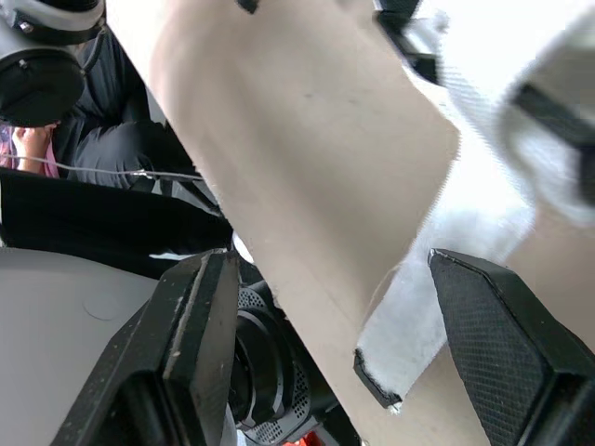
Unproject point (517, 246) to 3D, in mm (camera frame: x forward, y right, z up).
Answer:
(100, 61, -6)

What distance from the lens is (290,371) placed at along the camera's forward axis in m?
0.292

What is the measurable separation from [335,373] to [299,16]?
0.177 meters

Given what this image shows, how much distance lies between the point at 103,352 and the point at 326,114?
141mm

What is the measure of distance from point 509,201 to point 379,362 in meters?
0.070

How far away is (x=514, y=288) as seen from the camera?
71 mm

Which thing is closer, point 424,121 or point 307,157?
point 424,121

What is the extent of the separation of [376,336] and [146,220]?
842 mm

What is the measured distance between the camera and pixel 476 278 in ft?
0.254

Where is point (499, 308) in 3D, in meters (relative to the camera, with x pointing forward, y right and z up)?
(0.069, 0.038, -0.016)

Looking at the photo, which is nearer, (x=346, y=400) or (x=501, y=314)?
(x=501, y=314)

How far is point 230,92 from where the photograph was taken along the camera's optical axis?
23.1cm

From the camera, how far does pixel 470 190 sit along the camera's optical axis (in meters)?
0.109

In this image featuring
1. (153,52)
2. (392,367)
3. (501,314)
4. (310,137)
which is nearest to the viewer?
(501,314)

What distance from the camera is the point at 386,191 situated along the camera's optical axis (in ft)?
0.468

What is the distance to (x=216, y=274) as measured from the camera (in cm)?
7.6

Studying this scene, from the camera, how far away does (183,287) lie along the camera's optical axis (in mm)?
72

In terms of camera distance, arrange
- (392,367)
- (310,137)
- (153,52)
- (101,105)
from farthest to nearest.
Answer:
1. (101,105)
2. (153,52)
3. (310,137)
4. (392,367)

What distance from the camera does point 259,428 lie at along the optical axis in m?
0.316

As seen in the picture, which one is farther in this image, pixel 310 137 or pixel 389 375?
pixel 310 137

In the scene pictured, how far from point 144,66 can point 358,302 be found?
11.61 inches

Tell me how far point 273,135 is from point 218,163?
0.054m

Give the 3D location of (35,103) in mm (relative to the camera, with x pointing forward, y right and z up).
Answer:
(227, -166, 76)
